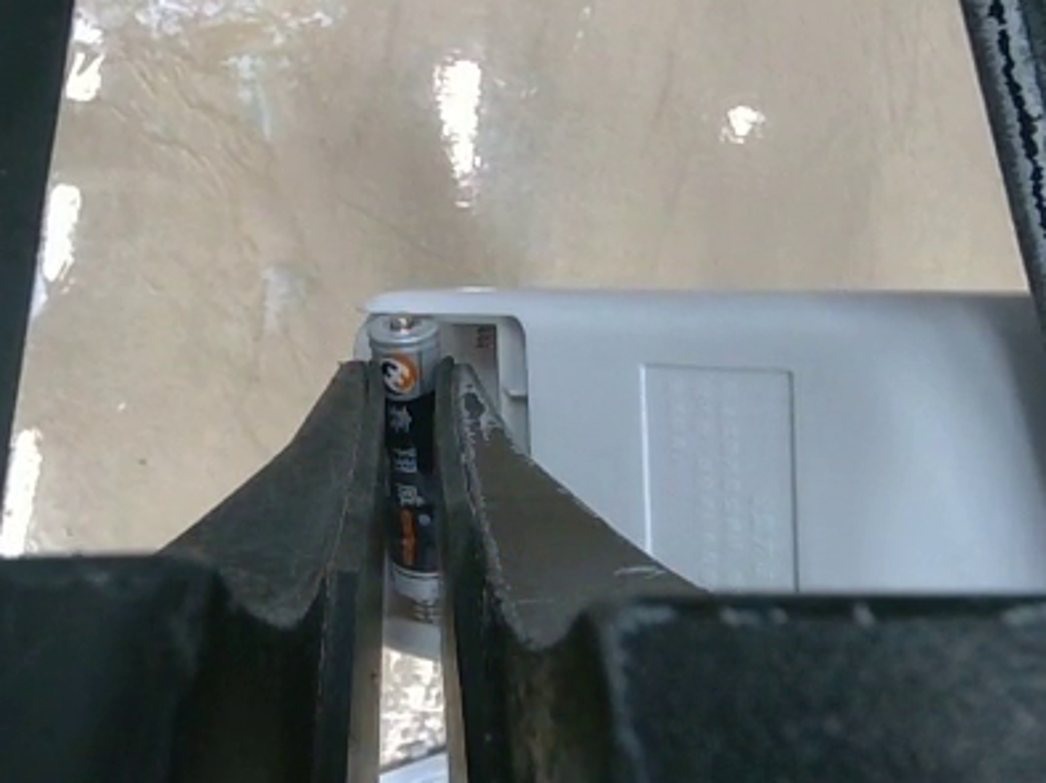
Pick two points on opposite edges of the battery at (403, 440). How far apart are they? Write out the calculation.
Real size: about 3.7 cm
Opposite edges: (403, 317), (403, 603)
Apparent size = 603 - 317 = 286 px
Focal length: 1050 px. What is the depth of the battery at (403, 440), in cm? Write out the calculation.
Distance from the camera = focal length * real size / apparent size = 1050 * 3.7 / 286 = 13.6 cm
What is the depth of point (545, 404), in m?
0.13
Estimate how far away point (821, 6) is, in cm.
35.4
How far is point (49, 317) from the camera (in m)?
0.29
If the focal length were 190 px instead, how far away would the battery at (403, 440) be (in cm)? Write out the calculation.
Distance from the camera = focal length * real size / apparent size = 190 * 3.7 / 286 = 2.5 cm
